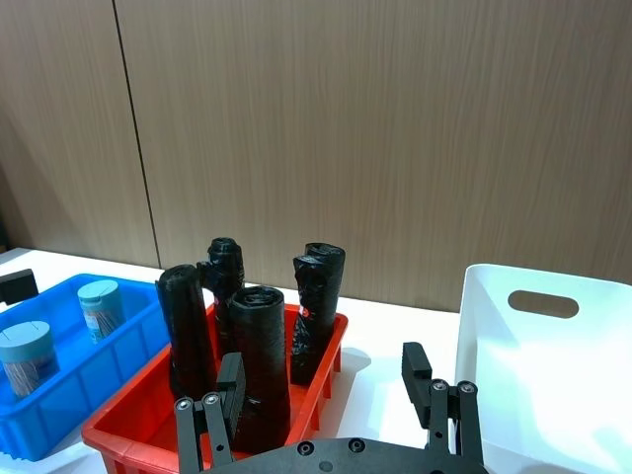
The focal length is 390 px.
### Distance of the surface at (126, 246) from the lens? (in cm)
77 cm, roughly.

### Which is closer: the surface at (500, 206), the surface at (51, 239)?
The surface at (500, 206), by the look of it.

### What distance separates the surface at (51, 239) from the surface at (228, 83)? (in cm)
Looks like 55 cm.

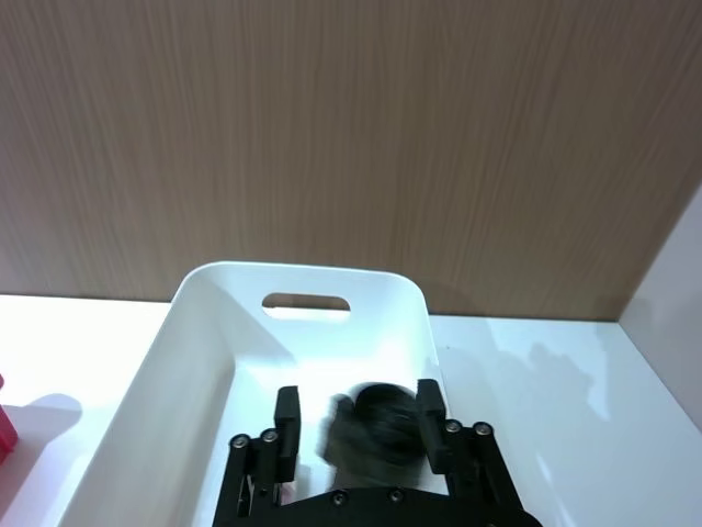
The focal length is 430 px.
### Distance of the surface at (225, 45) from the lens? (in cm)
34 cm, roughly.

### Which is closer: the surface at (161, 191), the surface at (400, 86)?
The surface at (400, 86), by the look of it.

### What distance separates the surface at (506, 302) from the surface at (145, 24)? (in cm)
Looks like 44 cm.

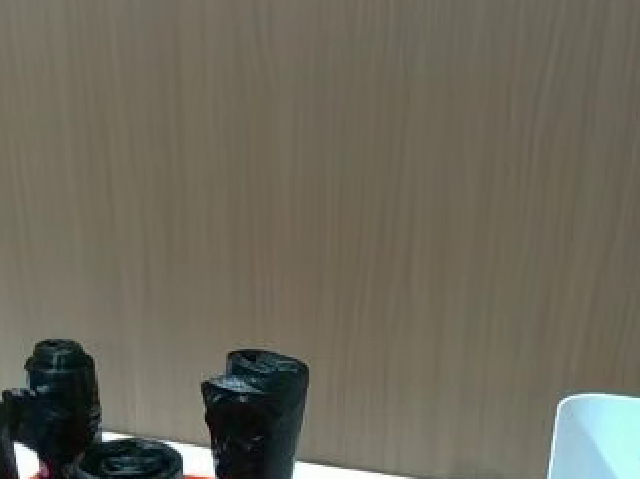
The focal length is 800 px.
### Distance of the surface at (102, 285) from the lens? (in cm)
65 cm, roughly.

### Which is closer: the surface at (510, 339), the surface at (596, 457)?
The surface at (596, 457), by the look of it.

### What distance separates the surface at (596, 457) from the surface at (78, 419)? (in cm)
Looks like 32 cm.

